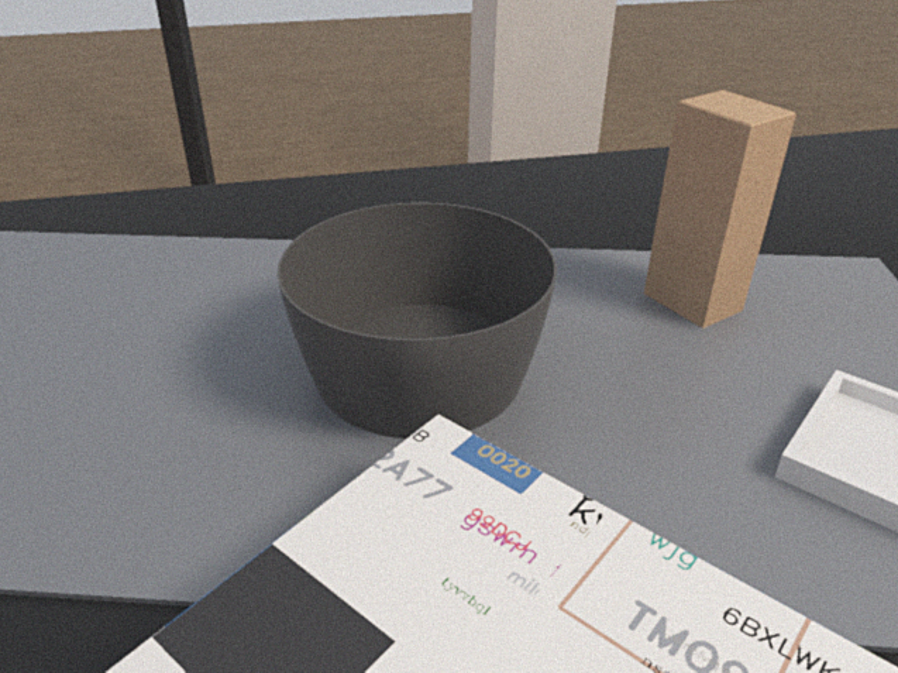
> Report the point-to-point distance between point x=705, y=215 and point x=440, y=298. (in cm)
13.8
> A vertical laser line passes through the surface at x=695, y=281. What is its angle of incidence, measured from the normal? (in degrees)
90
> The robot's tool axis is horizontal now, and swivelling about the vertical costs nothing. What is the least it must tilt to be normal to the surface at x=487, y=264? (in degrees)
11
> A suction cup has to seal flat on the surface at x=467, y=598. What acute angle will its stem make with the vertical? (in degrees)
0
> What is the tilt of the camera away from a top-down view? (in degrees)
55
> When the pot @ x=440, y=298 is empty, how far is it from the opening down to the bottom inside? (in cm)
5.4
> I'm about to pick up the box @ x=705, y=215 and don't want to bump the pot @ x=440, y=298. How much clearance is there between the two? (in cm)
8.1
